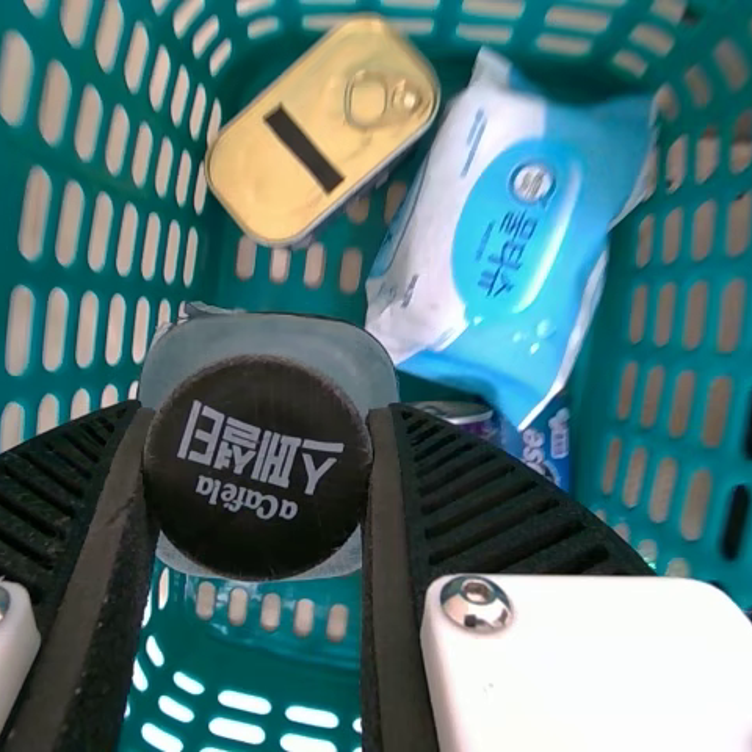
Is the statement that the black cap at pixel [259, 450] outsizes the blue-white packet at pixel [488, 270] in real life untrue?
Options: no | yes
yes

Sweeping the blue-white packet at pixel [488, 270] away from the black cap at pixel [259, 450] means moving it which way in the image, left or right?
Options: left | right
right

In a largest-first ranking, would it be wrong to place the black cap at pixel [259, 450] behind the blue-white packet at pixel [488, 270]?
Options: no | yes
no

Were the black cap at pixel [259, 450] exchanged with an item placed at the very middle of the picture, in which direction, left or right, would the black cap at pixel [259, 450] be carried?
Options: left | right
right

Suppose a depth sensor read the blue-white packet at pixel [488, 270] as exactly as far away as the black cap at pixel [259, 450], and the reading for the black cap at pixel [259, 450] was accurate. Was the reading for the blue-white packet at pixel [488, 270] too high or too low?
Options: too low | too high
too low

